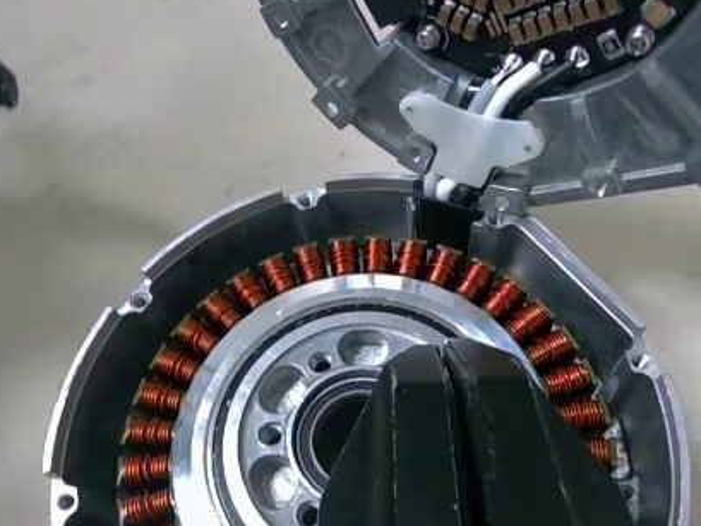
Q: camera to the surface at (436, 21) distance pls
(in cm)
A: 10.7 centimetres
Q: Tell me the distance from the viewpoint to the small white connector at (473, 144). (in cm)
A: 11.0 centimetres
Q: Estimate how far from the lens the surface at (14, 328) is. (in cm)
A: 14.1 centimetres
Q: For this photo, is the surface at (23, 430) or the surface at (401, 394) closer to the camera?
A: the surface at (401, 394)
Q: How far away does the surface at (530, 331) sit from the point where this was shot? (in cm)
A: 11.3 centimetres
Q: depth from camera for the surface at (122, 494)
(in cm)
A: 10.8 centimetres
Q: Give the depth of the surface at (149, 328) relative to the camera. (in cm)
A: 11.8 centimetres
